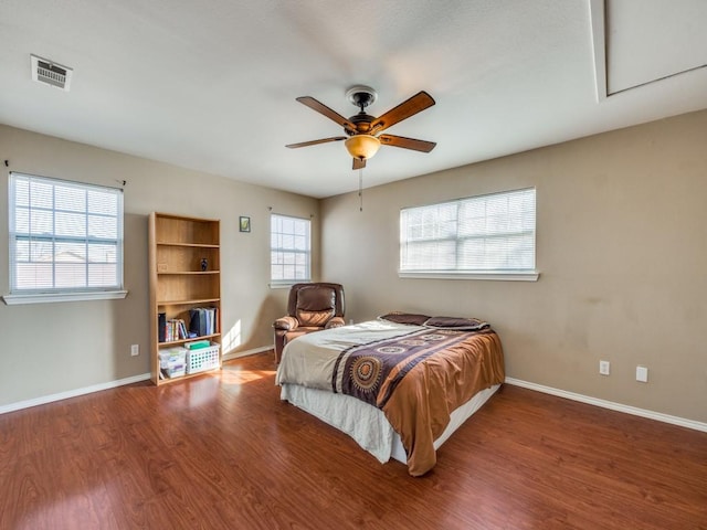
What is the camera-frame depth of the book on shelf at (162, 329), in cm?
351.2
